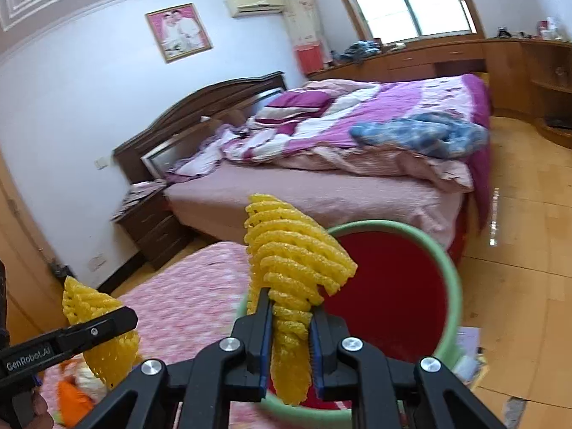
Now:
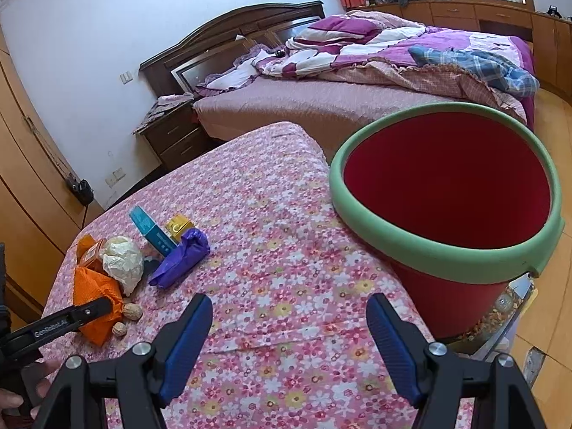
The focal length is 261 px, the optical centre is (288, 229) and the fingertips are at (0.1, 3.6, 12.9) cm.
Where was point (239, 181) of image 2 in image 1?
[176, 315]
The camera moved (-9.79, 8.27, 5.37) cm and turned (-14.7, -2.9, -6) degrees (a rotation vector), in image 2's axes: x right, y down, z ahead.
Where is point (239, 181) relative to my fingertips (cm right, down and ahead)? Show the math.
In image 1: (176, 315)
Lens distortion: too large to triangulate
Estimated depth ≈ 34.3 cm
Right of the camera ≈ -6.6 cm
Down from the camera ≈ -6.5 cm
From the fingertips = (right, down, depth) − fingertips = (-6.6, -6.5, 34.3) − (0.1, 3.6, 12.9) = (-6.7, -10.1, 21.4) cm
Between the fingers? no
